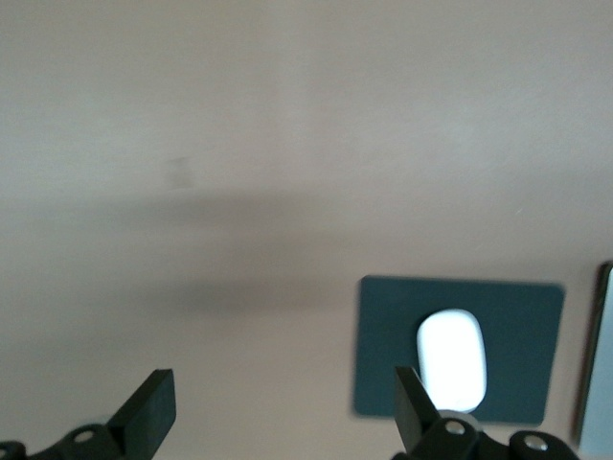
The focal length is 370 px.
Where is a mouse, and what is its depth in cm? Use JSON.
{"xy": [452, 359], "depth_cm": 36.6}
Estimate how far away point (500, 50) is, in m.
0.330
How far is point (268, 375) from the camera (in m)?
0.400
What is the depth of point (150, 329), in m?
0.395
